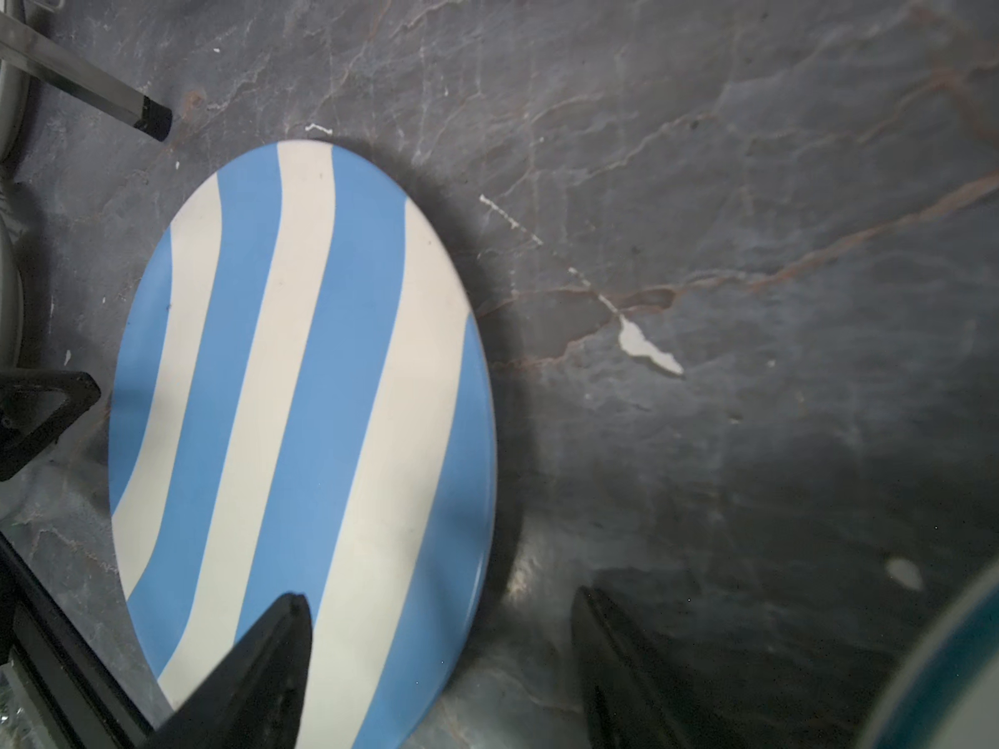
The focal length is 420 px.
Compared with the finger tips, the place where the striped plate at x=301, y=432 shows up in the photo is higher.
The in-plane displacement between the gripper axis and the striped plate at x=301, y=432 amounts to 4.5 cm left and 0.7 cm up.
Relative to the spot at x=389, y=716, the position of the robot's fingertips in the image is higher.
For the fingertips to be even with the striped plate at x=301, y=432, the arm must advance 5.6 cm.
